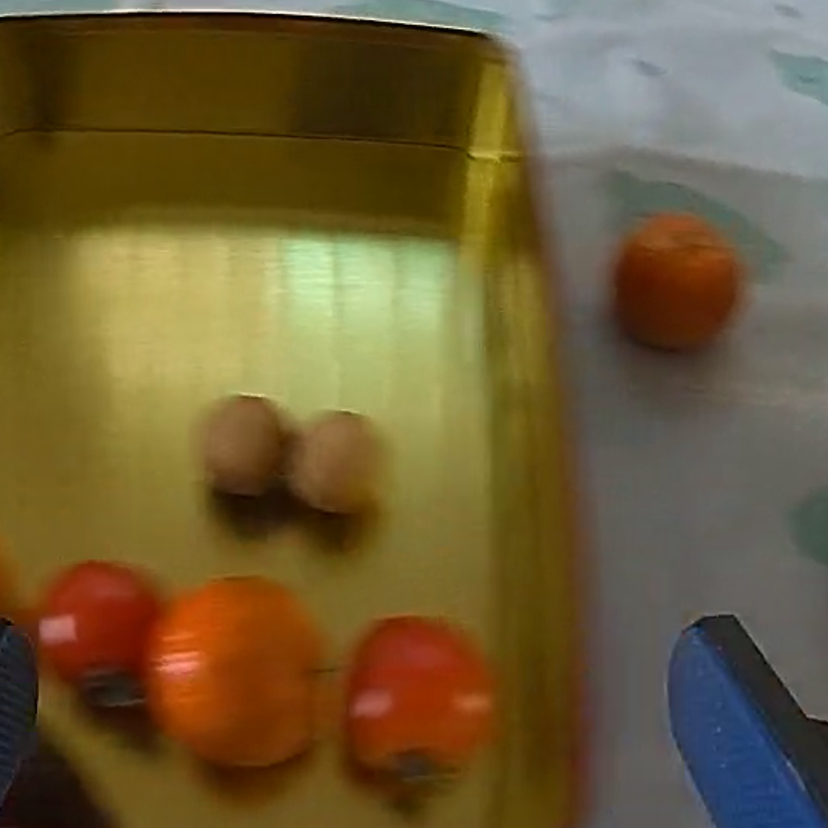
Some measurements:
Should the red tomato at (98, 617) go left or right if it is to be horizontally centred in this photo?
right
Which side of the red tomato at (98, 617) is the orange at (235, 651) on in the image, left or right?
right
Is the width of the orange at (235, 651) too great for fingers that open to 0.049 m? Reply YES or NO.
NO.
